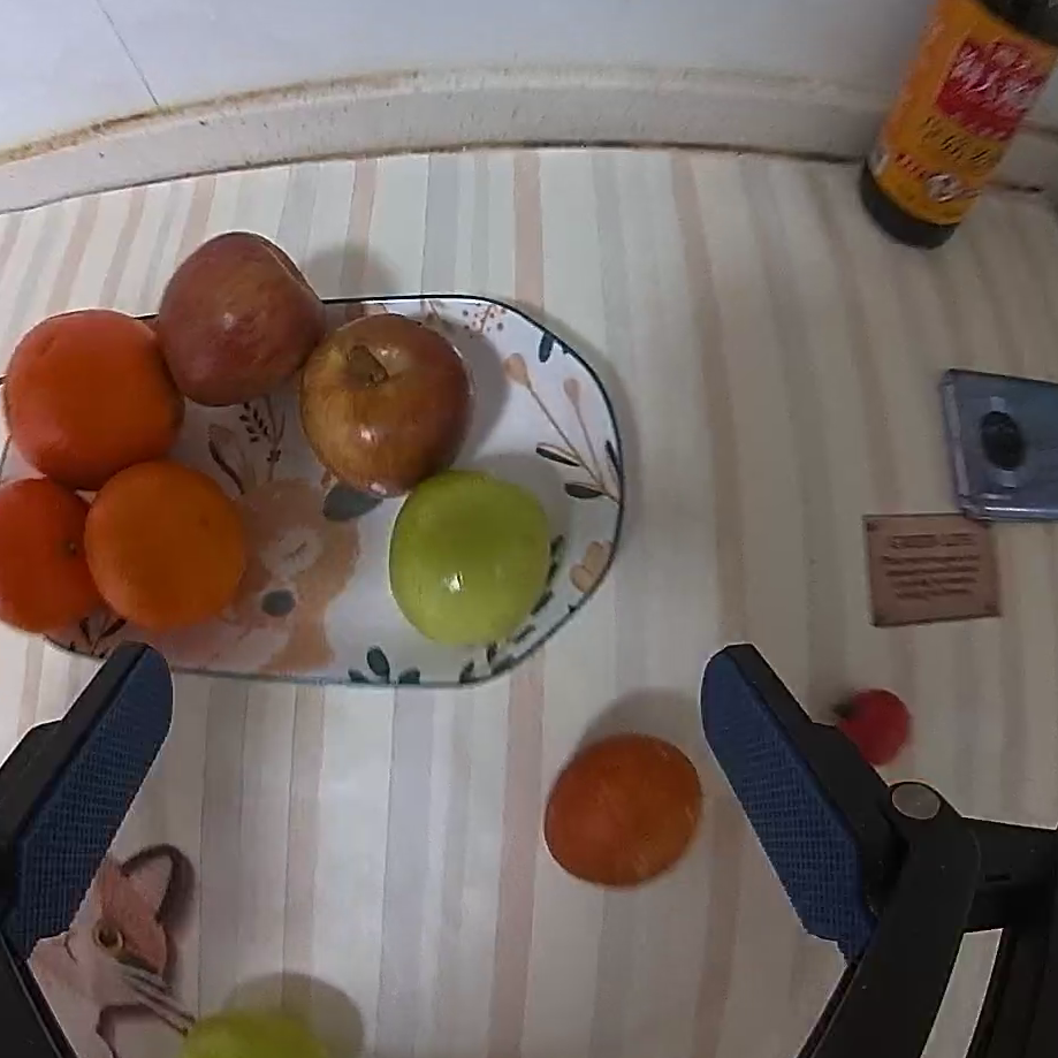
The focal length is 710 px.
the sauce bottle near (953, 96) depth (from camera) ... 21.8 centimetres
the patterned oval plate near (313, 610) / the small card near (928, 564) distance ... 26.4 centimetres
the small card near (928, 564) distance to camera ... 25.3 centimetres
